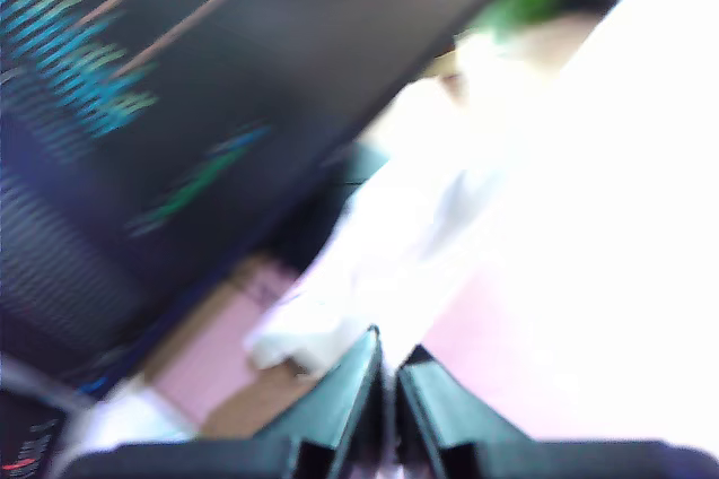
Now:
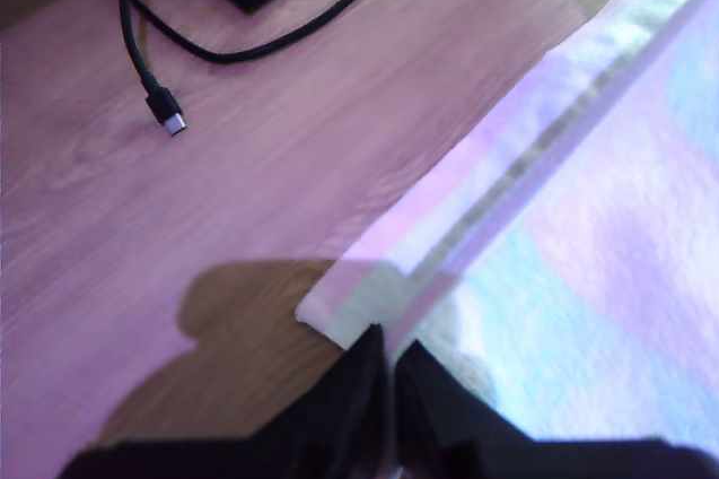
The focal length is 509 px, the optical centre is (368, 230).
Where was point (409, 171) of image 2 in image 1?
hidden
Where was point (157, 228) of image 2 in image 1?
hidden
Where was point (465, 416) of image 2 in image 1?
on the gripper
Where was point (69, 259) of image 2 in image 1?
hidden
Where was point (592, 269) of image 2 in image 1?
hidden
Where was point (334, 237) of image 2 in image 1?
hidden
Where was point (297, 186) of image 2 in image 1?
hidden
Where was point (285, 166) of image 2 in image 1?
hidden
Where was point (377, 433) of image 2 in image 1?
on the gripper
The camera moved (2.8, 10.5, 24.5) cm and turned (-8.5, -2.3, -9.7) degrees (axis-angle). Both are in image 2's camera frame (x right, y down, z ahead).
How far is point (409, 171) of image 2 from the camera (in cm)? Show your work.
In image 1: hidden, so can't triangulate
Estimated depth ≈ 21.8 cm
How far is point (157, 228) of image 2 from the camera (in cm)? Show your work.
In image 1: hidden, so can't triangulate
Estimated depth ≈ 21.9 cm
